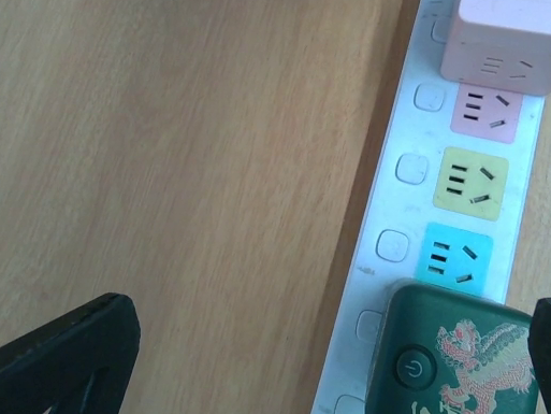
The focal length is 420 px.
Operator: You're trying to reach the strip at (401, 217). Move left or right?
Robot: right
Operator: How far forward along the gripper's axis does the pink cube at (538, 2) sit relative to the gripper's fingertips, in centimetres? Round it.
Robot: 12 cm
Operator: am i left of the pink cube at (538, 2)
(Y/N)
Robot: Y
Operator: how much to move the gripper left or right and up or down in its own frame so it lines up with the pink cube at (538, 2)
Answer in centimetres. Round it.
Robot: 8 cm right / 6 cm up
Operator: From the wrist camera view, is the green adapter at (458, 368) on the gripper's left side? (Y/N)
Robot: N
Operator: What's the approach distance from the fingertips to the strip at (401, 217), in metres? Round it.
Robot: 0.12 m
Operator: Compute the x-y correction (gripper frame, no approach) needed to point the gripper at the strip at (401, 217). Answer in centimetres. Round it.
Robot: 3 cm right / 5 cm down
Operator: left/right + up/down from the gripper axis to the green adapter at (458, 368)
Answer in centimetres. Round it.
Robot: 4 cm right / 5 cm down
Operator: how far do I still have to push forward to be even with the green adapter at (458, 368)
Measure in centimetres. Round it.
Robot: 3 cm
